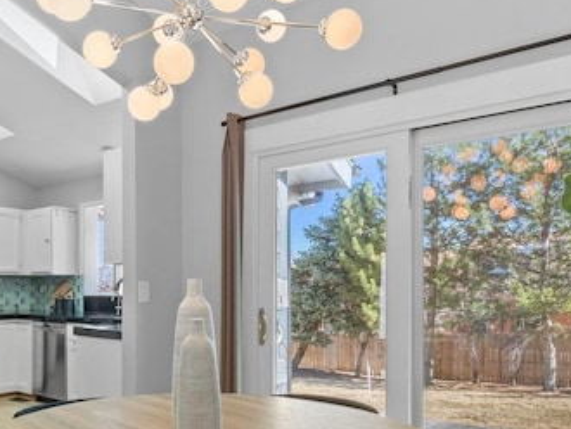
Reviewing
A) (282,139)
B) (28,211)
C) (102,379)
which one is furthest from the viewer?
(28,211)

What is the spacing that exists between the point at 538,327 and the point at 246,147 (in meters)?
1.90

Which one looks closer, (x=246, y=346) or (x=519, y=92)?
(x=519, y=92)

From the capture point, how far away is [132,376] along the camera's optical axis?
350 cm

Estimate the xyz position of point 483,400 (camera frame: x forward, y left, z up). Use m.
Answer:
(2.88, -0.96, -0.92)

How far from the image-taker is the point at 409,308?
3012 millimetres

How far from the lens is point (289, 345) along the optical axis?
3.47 m

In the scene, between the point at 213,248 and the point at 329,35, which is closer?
the point at 329,35

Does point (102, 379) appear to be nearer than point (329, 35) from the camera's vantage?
No

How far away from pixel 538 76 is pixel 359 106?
854mm

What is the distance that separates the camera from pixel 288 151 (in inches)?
138

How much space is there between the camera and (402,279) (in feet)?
10.0

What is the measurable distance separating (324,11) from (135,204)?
5.30 feet

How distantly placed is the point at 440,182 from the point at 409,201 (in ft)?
0.57

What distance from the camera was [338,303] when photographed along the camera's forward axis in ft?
10.8

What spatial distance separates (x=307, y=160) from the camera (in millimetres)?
3458

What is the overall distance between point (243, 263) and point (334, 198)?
705 mm

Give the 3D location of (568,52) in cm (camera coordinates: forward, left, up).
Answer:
(270, -118, 67)

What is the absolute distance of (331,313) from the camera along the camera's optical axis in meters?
3.33

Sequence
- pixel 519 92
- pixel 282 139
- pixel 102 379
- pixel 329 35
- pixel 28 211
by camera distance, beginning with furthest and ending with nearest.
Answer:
pixel 28 211 > pixel 102 379 > pixel 282 139 > pixel 519 92 > pixel 329 35

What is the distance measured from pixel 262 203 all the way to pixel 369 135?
2.59 ft

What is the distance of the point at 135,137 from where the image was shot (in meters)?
3.62

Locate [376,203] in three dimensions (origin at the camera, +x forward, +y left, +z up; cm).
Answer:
(322, -48, 5)
